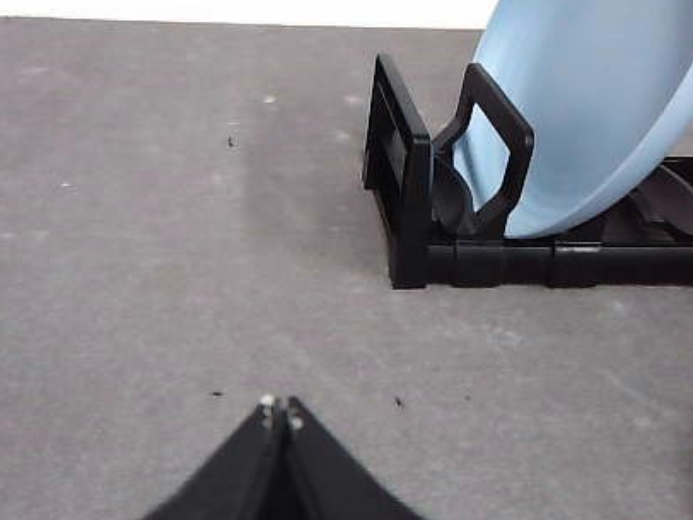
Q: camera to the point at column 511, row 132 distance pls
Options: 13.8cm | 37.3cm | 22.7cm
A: 37.3cm
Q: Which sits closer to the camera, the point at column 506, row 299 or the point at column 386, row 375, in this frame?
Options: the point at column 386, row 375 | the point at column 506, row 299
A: the point at column 386, row 375
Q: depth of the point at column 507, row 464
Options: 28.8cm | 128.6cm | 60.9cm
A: 28.8cm
